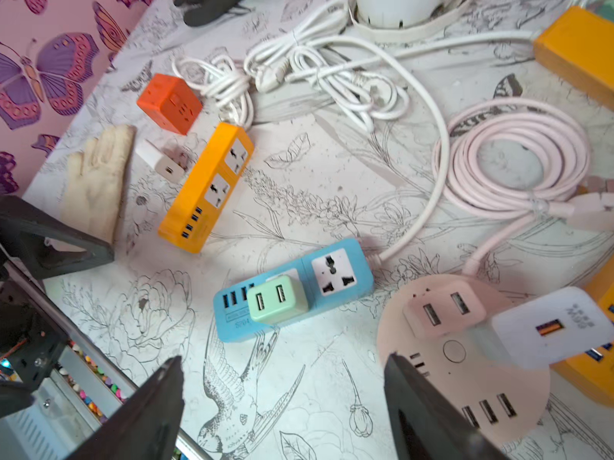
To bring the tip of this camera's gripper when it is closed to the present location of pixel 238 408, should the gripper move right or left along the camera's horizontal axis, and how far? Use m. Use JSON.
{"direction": "left", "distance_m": 0.060}

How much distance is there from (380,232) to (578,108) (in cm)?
21.4

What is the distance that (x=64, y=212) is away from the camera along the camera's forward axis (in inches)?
16.18

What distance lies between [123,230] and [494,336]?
449 mm

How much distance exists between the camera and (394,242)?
0.272 m

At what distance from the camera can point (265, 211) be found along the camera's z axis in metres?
0.320

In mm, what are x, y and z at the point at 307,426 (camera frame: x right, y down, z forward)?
(-1, 164, 236)

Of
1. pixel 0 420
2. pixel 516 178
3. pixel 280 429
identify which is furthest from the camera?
pixel 0 420

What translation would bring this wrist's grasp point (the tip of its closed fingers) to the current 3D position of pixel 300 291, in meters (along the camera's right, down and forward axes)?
(0.002, -0.001, 0.121)

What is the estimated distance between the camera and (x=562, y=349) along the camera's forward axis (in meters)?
0.155

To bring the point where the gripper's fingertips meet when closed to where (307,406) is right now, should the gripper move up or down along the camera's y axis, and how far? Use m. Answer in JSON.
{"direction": "down", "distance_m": 0.102}

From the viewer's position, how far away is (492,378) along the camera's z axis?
199 mm

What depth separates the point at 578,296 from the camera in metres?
0.159

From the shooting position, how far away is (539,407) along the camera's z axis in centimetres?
18.9

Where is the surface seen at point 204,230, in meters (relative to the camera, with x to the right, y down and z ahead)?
(-0.132, 0.000, 0.319)

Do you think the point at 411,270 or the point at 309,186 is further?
the point at 309,186

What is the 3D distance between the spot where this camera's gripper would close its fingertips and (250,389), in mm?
196

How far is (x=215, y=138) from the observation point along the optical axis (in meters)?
0.316

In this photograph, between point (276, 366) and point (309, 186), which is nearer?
point (276, 366)

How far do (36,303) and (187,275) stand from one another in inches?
10.63

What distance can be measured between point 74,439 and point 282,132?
0.435m

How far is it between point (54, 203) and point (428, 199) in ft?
2.038

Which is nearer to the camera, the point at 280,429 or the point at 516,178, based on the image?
the point at 280,429

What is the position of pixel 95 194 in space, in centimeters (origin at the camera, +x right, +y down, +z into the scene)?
(-34.3, -5.4, 38.7)

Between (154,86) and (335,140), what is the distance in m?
0.290

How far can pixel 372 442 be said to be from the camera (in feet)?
0.731

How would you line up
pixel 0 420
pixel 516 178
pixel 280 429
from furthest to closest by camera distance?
pixel 0 420
pixel 516 178
pixel 280 429
